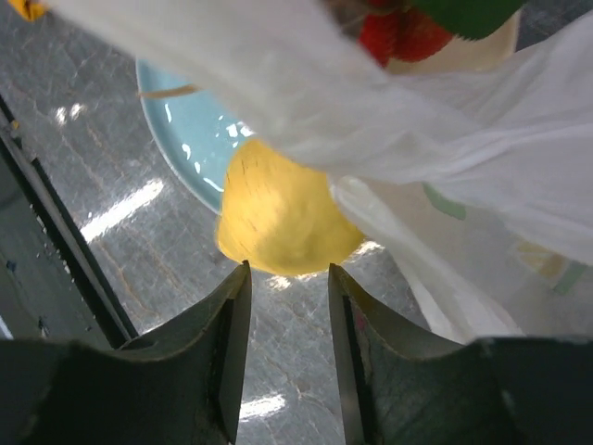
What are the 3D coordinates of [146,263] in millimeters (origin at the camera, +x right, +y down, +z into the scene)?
(-115, 31, 281)

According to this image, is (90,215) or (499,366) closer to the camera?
(499,366)

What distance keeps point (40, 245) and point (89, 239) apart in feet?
0.187

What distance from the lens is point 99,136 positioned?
26.6cm

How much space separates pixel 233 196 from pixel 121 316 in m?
0.224

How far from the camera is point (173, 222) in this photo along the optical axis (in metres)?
0.263

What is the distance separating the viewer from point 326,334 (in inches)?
9.61

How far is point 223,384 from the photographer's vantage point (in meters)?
0.085

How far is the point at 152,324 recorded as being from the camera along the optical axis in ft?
0.969

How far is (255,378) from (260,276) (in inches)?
3.33

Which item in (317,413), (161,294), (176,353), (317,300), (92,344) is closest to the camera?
(176,353)

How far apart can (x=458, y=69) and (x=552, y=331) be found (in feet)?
0.489

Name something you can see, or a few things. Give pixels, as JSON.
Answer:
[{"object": "lemon", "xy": [278, 219]}]

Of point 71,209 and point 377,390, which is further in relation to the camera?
point 71,209

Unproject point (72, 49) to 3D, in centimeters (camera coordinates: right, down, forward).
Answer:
(-15.8, -12.3, 25.5)

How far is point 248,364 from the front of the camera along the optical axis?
0.272 meters

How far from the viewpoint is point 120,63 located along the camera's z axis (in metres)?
0.245

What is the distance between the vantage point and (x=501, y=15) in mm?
110
